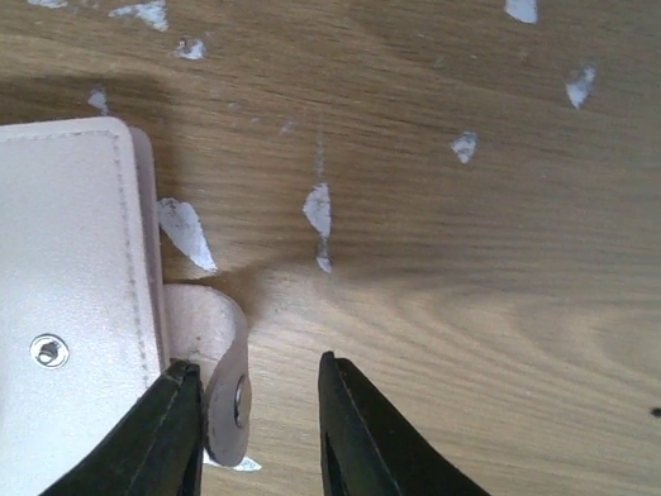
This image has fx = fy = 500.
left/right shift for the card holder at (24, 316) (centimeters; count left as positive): +5
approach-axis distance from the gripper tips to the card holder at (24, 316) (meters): 0.02
